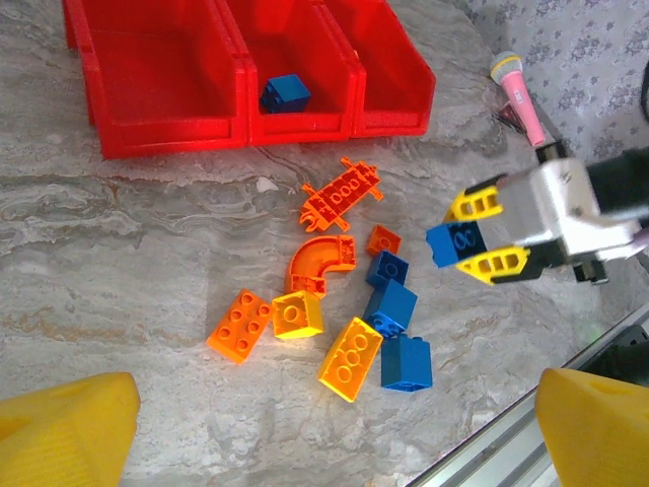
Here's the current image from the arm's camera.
How far to the side of the end effector does the yellow lego at (350, 357) lie?

1.4 cm to the right

lateral offset of the orange brick at (233, 339) from the gripper fingers?

7.4 cm to the left

How deep is the yellow lego at (350, 357) relative to the fingertips, in the gripper's pointing direction?

18.8 cm

remaining end effector advance to the orange brick at (233, 339)?

16.5 cm

